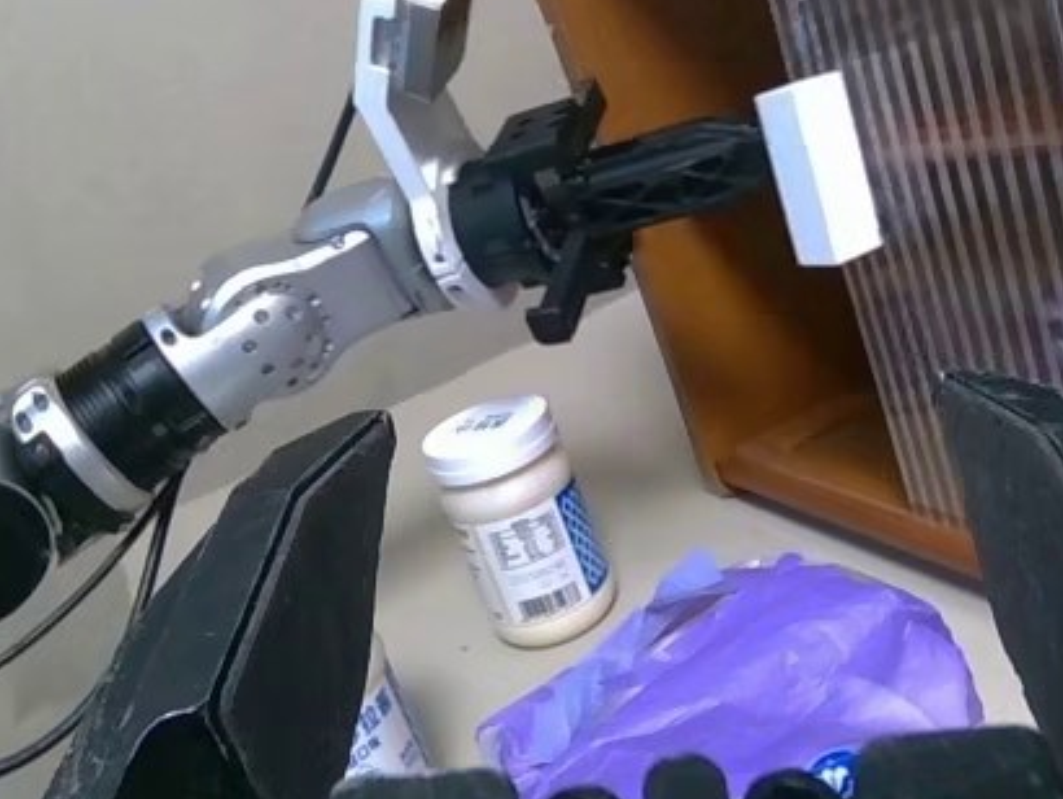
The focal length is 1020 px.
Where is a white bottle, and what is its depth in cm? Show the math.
Pixel: (512, 496)
Opposite edges: (477, 408), (566, 638)
Span in the image = √((566 − 477)² + (638 − 408)²) = 247 px
Actual span ≈ 10.4 cm
Depth = focal length × actual span ÷ span in the image = 1020 × 10.4 ÷ 247 = 42.9 cm
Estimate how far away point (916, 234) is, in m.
0.330
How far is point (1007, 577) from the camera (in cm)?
9.3
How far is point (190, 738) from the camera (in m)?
0.066
